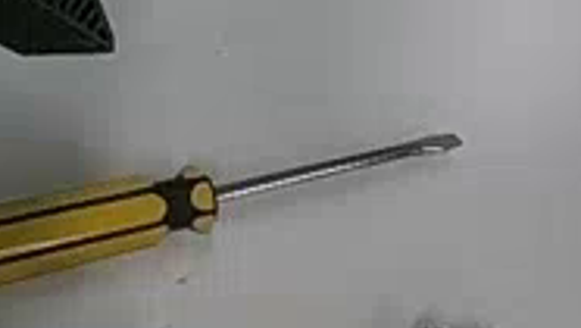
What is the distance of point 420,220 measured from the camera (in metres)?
0.256

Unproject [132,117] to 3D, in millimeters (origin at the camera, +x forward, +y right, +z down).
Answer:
(217, -48, -14)

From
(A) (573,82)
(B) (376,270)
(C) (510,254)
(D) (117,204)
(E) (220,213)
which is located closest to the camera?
(D) (117,204)

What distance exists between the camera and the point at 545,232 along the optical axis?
281mm

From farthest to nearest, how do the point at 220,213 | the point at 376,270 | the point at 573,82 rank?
the point at 573,82, the point at 376,270, the point at 220,213

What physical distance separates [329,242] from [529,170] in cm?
10.1

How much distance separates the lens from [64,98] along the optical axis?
20.9cm

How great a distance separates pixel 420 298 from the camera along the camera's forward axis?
0.251 metres

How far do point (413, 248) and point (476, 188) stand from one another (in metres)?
0.039

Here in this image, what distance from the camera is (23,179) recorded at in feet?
0.660

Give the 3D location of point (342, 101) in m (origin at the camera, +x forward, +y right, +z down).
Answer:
(0.249, 0.019, -0.022)

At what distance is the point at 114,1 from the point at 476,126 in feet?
0.475

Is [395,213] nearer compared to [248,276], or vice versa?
[248,276]

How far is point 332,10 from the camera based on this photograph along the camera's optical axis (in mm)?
253

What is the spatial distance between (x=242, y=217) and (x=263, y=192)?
12 millimetres

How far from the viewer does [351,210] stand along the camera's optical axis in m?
0.244

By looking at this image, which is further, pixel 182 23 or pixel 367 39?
pixel 367 39

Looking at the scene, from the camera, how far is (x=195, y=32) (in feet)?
0.753

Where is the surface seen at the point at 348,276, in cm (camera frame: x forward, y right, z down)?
(24.0, 2.1, 4.0)

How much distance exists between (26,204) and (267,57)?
9.5 cm

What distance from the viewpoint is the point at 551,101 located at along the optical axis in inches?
11.54

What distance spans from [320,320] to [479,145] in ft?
0.327

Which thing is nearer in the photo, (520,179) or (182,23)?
(182,23)
